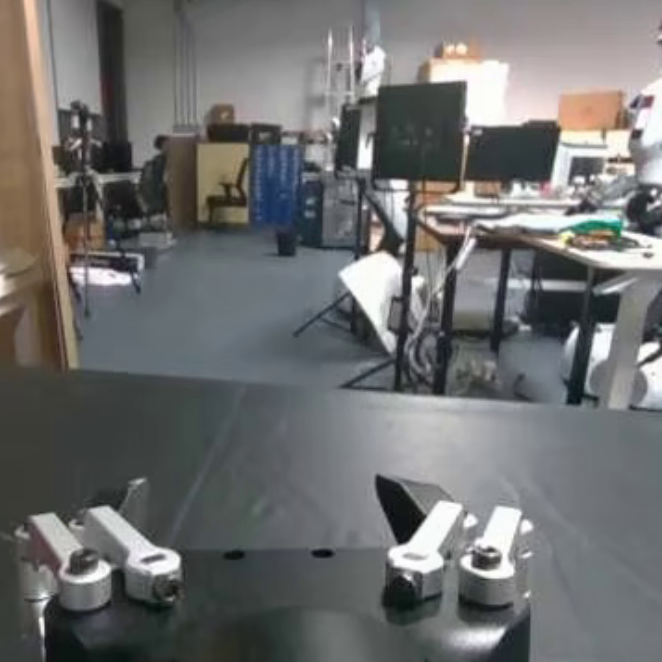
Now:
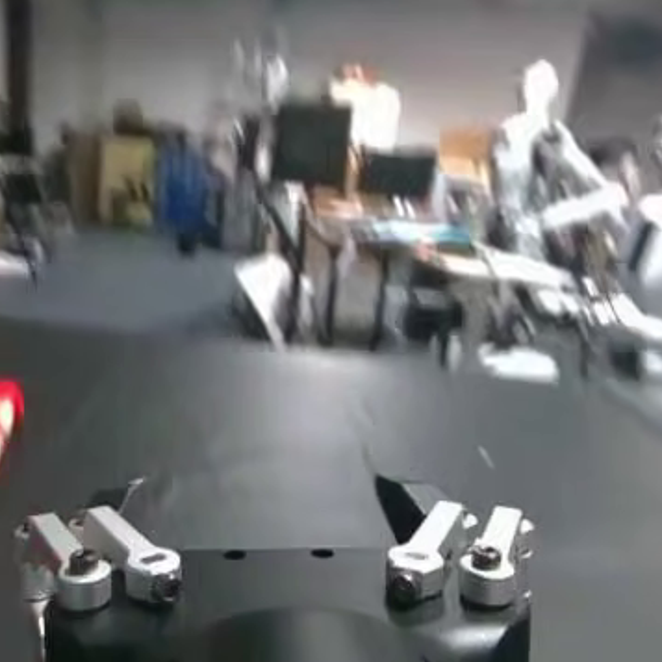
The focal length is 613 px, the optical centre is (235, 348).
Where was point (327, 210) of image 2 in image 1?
[437, 201]
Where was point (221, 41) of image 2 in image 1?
[315, 33]
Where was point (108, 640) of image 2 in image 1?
on the gripper
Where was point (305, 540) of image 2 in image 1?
hidden
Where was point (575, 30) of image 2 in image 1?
out of view
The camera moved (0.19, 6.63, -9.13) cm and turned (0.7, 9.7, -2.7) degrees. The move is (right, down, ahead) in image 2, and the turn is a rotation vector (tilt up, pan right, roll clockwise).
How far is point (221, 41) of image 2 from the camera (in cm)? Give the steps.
Same point in image 1: (315, 33)
Lens distortion: small
Corrected for the turn = (315, 33) rotated by (-0.7, -9.7, 2.7) degrees = (225, 47)
Parallax in y = 47 − 41 = 6 px, too small to triangulate
Estimated depth ≈ 475.0 cm
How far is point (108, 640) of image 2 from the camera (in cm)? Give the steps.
Same point in image 1: it moves with the camera, so can't triangulate
Estimated depth ≈ 13.5 cm
